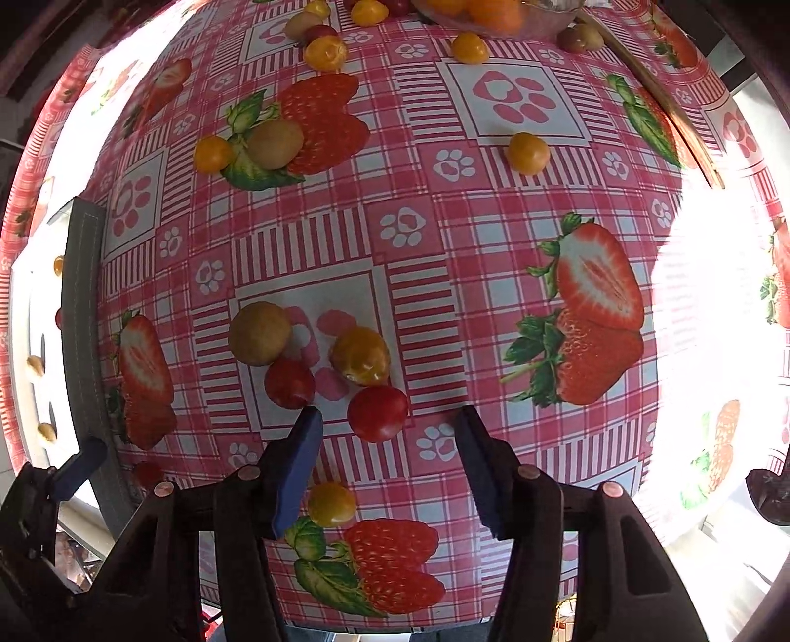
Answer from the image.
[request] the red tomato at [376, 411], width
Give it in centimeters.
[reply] 2.2 centimeters or so.
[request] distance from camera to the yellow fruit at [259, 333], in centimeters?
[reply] 10.8 centimeters, roughly.
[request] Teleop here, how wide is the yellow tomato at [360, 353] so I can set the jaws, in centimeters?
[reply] My estimate is 2.2 centimeters.
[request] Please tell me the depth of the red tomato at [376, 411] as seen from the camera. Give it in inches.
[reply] Somewhere near 4.3 inches.
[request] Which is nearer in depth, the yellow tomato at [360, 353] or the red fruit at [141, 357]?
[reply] The yellow tomato.
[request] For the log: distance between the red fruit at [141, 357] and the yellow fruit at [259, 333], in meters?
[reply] Roughly 0.103 meters.
